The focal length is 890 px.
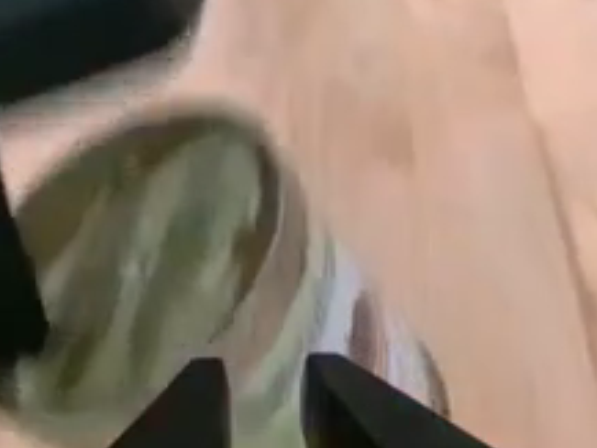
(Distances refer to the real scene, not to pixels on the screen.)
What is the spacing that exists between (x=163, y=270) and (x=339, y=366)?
7.1cm

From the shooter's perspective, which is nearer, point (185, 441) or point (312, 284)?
point (185, 441)

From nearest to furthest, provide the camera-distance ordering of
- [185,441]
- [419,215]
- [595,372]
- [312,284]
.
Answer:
[185,441] → [312,284] → [595,372] → [419,215]

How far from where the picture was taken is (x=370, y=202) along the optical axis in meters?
0.366

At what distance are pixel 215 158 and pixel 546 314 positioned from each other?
0.199 meters

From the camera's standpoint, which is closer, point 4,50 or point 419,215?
point 4,50

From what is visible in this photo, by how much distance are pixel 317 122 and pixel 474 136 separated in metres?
0.065

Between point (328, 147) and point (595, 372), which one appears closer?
point (595, 372)

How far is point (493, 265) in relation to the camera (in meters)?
0.345

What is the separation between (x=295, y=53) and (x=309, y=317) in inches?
9.91

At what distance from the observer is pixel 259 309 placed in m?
0.158

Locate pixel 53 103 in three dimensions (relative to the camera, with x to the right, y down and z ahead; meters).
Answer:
(-0.030, -0.015, 0.105)

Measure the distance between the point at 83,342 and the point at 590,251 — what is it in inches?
8.82

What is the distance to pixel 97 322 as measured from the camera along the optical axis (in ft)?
0.554

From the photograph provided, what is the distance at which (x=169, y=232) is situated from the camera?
0.552 ft

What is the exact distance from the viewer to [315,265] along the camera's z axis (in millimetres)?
169

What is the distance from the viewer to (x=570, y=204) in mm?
347

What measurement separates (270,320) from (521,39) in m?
0.255

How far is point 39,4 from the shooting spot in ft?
0.305

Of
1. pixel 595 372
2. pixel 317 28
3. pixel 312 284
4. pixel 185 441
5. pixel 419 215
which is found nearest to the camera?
pixel 185 441

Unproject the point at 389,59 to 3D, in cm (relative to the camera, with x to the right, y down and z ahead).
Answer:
(3.7, -7.0, 38.9)

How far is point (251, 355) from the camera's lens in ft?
0.521

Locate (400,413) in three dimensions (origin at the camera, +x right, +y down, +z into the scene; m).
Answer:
(0.010, 0.018, 0.089)
